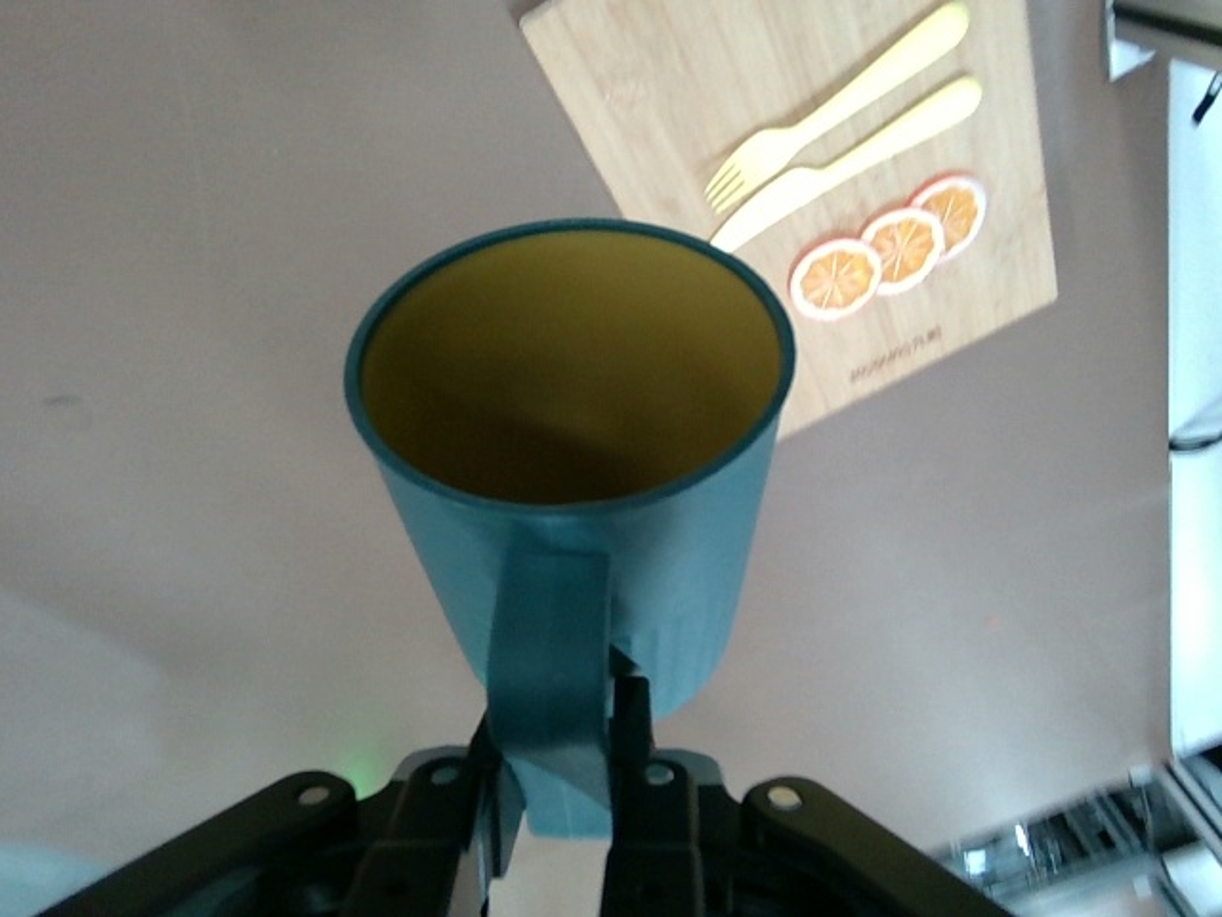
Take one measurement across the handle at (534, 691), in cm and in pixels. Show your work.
True span ≈ 1.8 cm
Edge pixels: (487, 691), (610, 691)
Span in pixels = 610 - 487 = 123 px
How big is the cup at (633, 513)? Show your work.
True span ≈ 11.0 cm
Edge pixels: (510, 230), (706, 680)
Span in pixels = √((706 - 510)² + (680 - 230)²) = 491 px
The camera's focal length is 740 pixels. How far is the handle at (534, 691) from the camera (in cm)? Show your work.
Depth = focal length × true span / span in pixels = 740 × 1.8 / 123 = 10.8 cm
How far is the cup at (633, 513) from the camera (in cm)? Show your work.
Depth = focal length × true span / span in pixels = 740 × 11.0 / 491 = 16.6 cm
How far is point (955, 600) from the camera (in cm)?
77.0
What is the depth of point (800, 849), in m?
0.100
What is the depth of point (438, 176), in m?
0.410
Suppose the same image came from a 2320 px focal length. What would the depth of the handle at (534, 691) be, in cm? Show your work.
Depth = focal length × true span / span in pixels = 2320 × 1.8 / 123 = 34.0 cm
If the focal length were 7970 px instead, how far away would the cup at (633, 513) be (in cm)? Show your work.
Depth = focal length × true span / span in pixels = 7970 × 11.0 / 491 = 178.6 cm
